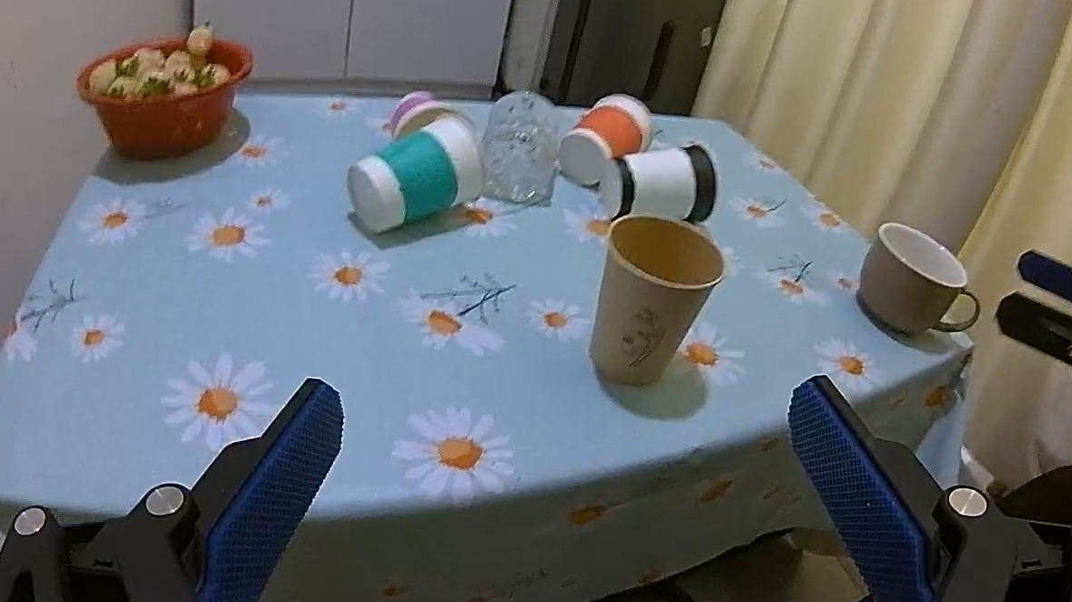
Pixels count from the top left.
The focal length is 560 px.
teleop here, will the tan cup @ x=675, y=257 fit between the pads at 3 centimetres open? Reply YES or NO.

NO.

Need to know how long the tan cup @ x=675, y=257 is before moving on. (in centimeters) Roughly is fine. Don't use digits.

Ten centimetres.

